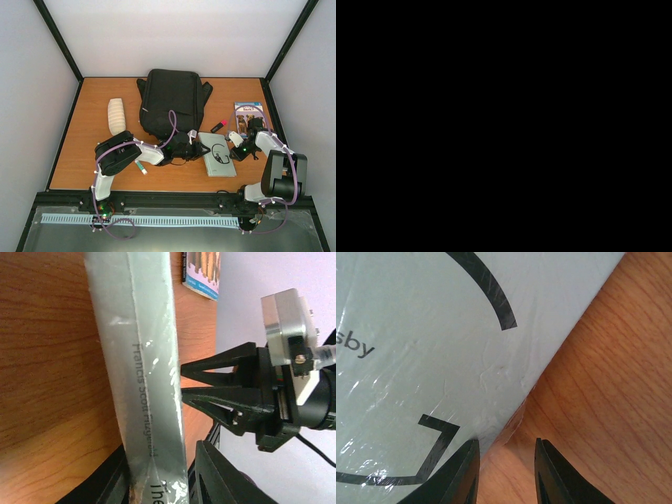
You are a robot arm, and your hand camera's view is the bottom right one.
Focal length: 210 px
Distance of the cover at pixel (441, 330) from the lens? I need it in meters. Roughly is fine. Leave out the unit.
0.08
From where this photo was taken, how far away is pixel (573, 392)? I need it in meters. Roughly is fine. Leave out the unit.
0.10
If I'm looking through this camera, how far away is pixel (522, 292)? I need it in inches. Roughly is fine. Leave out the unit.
3
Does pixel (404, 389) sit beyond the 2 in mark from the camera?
yes
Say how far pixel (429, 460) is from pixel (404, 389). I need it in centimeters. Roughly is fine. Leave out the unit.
3
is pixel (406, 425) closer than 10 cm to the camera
yes
